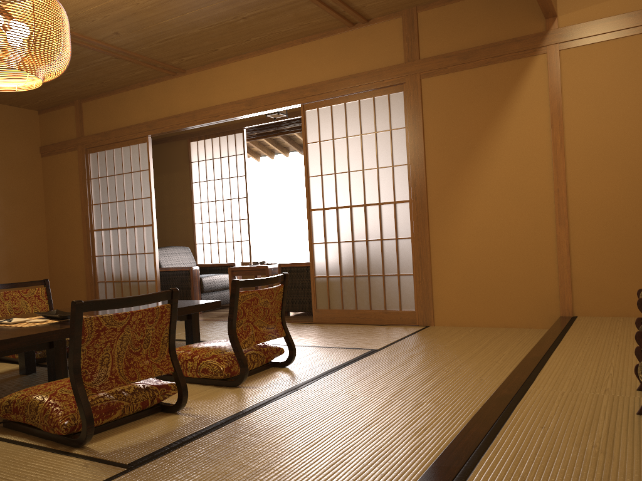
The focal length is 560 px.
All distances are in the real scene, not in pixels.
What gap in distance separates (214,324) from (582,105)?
3540 mm

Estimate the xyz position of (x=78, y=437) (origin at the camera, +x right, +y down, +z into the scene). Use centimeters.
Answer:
(-90, 69, 206)

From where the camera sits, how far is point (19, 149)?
650cm

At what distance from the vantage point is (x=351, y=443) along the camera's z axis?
1.93 meters

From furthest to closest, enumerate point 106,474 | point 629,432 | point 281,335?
1. point 281,335
2. point 106,474
3. point 629,432

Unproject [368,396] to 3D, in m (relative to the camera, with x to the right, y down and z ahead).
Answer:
(0.22, 0.65, 2.50)

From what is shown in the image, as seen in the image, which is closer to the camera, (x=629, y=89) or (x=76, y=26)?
(x=629, y=89)

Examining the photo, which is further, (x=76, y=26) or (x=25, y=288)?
(x=25, y=288)

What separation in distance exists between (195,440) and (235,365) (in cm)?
84

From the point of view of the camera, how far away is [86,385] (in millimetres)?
2064

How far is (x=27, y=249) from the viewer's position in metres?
6.54

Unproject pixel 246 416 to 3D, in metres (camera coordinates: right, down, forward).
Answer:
(-0.31, 0.69, 2.31)

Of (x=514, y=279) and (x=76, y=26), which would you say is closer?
(x=514, y=279)

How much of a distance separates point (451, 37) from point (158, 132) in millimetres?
3095

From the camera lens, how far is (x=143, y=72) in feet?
18.1

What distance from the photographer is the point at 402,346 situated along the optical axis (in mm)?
3639

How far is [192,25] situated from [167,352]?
307cm

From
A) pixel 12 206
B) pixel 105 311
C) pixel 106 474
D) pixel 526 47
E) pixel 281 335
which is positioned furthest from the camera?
pixel 12 206

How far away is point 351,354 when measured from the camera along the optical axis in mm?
3450

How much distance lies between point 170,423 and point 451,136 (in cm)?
299

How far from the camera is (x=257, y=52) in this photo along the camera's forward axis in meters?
5.09

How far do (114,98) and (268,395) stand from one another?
463cm

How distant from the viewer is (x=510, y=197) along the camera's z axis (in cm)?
404
